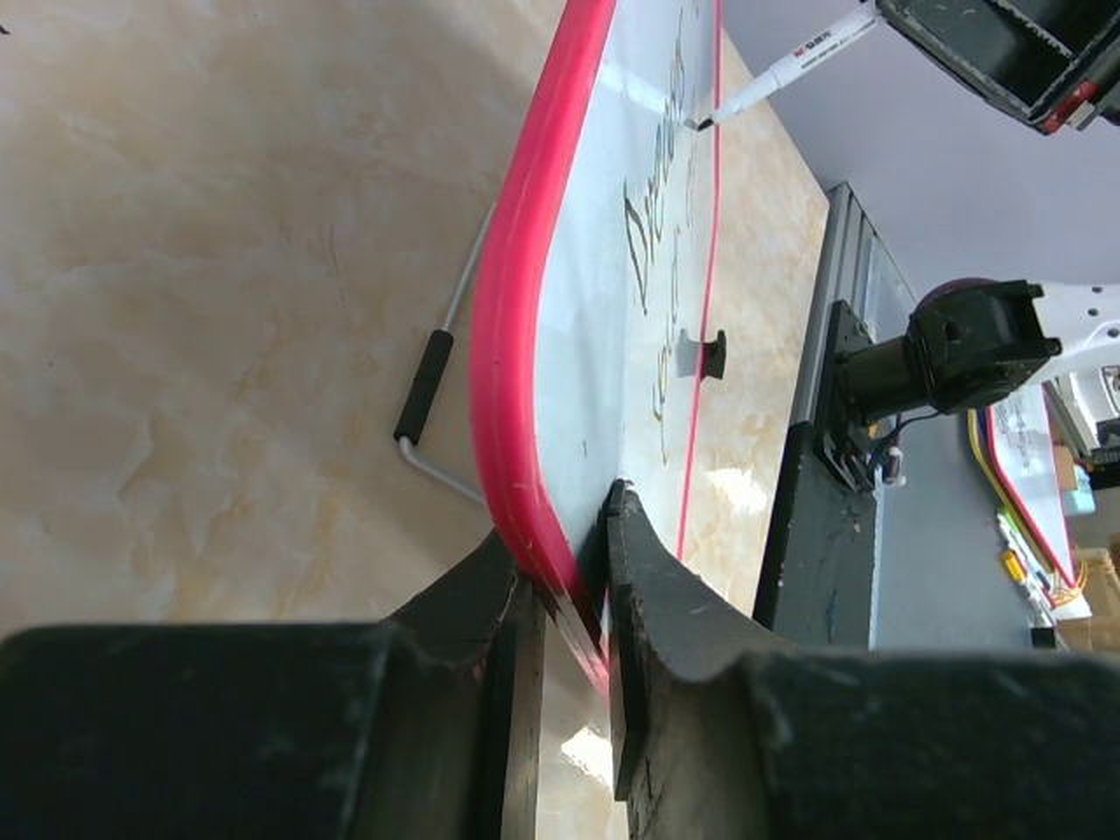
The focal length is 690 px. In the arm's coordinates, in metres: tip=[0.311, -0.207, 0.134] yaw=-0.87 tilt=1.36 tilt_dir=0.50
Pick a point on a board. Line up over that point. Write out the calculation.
Board: at (588, 319)
Spot straight below the gripper: (335, 583)
Error right in the picture ≈ -0.032 m (measured in the arm's xy plane; from this camera angle, the point appears right of the landing spot)
Error up in the picture ≈ 0.016 m
Picture right, in the arm's axes = (cos(yaw), sin(yaw)) = (cos(-0.87), sin(-0.87)) = (0.645, -0.764)
Picture up, in the arm's axes = (-sin(yaw), cos(yaw)) = (0.764, 0.645)
Move = error right * picture right + error up * picture up = -0.032 * (0.645, -0.764) + 0.016 * (0.764, 0.645) = (-0.008, 0.035) m
Target = tip + move = (0.311, -0.207) + (-0.008, 0.035) = (0.303, -0.172) m
Length of the move = sqrt((-0.008)^2 + 0.035^2) = 0.036 m
Lined up before the move (within 0.02 m)? 0.036 >= 0.02, so no
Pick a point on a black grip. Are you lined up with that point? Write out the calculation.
Black grip: at (422, 394)
Spot straight below the gripper: (335, 583)
Error right in the picture ≈ 0.022 m
Error up in the picture ≈ 0.078 m
Picture right, in the arm's axes = (cos(yaw), sin(yaw)) = (cos(-0.87), sin(-0.87)) = (0.645, -0.764)
Picture up, in the arm's axes = (-sin(yaw), cos(yaw)) = (0.764, 0.645)
Move = error right * picture right + error up * picture up = 0.022 * (0.645, -0.764) + 0.078 * (0.764, 0.645) = (0.074, 0.034) m
Target = tip + move = (0.311, -0.207) + (0.074, 0.034) = (0.385, -0.173) m
Length of the move = sqrt(0.074^2 + 0.034^2) = 0.081 m
Lined up (within 0.02 m)? 0.081 >= 0.02, so no
